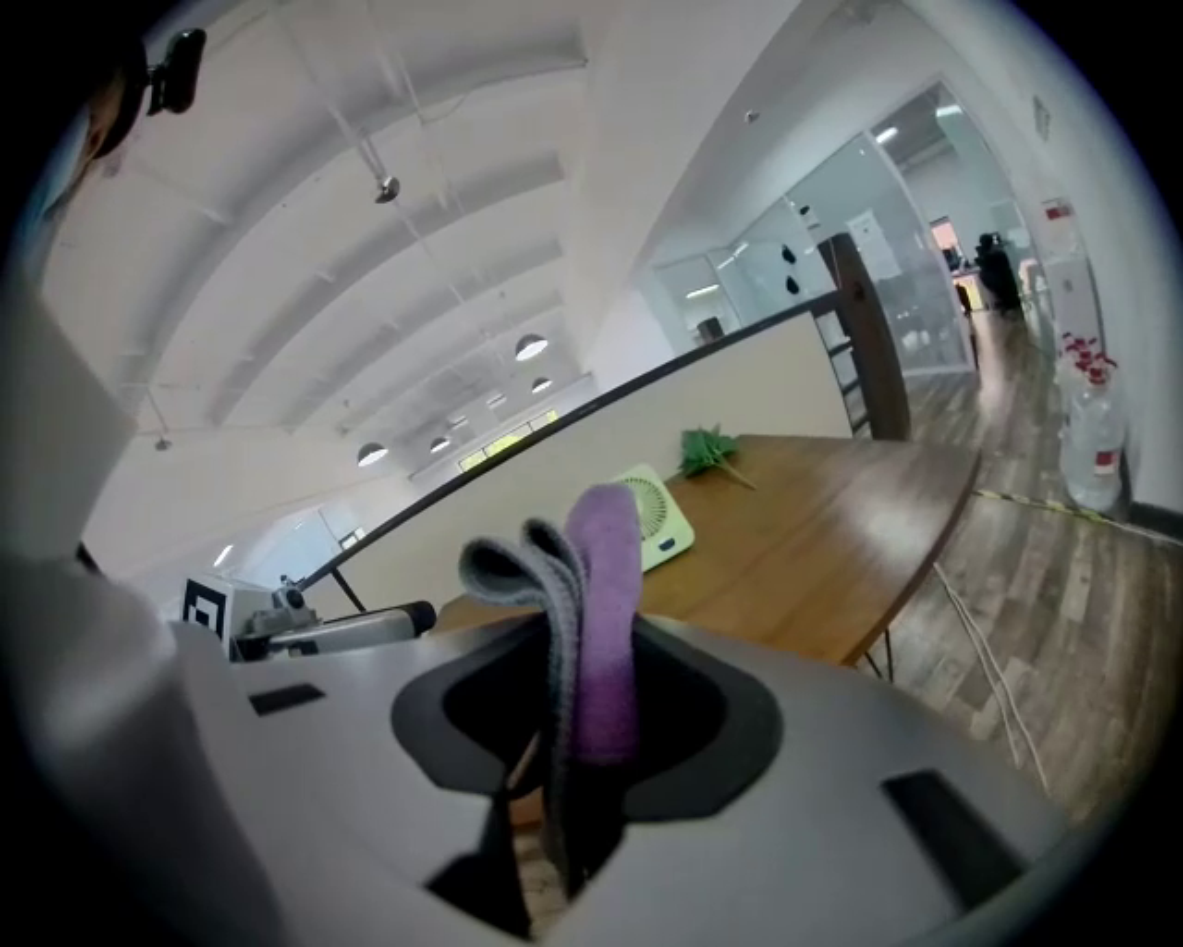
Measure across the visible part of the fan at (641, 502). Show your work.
True span ≈ 15.9 cm
Edge pixels: (625, 471), (671, 556)
Span in the image = √((671 − 625)² + (556 − 471)²) = 97 px
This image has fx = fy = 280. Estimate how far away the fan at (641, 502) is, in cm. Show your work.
Distance = focal length × true span ÷ span in the image = 280 × 15.9 ÷ 97 = 45.9 cm
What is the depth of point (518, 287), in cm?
380.7
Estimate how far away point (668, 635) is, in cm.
8.0
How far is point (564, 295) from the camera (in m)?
4.49
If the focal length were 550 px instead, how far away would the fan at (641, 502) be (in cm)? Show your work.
Distance = focal length × true span ÷ span in the image = 550 × 15.9 ÷ 97 = 90.2 cm
